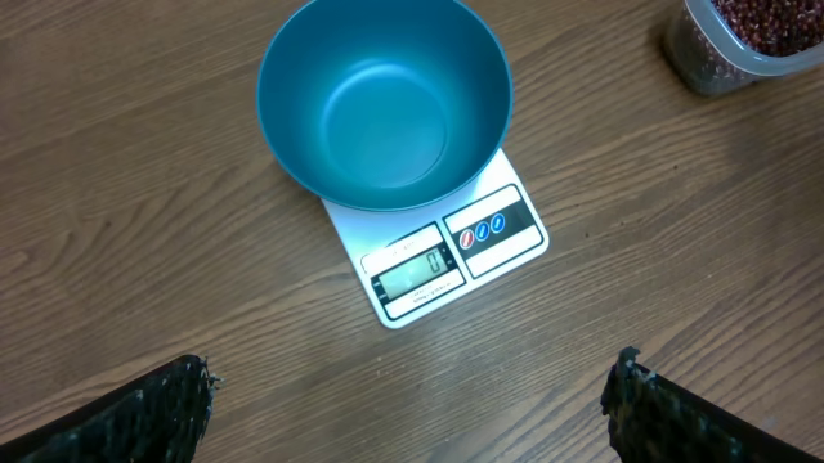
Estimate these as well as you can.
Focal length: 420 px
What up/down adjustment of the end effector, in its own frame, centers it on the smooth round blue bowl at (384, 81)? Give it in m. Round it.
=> It's 0.03 metres up in the gripper's frame.
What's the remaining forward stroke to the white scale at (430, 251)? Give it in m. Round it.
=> 0.22 metres in the pointing direction.
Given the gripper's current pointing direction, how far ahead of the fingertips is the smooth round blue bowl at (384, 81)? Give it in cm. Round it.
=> About 29 centimetres along the axis.
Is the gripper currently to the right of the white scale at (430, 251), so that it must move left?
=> no
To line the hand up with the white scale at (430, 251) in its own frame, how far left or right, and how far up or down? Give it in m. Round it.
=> Move the gripper 0.01 metres right and 0.09 metres down.
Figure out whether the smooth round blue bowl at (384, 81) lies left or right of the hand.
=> Hmm, left.
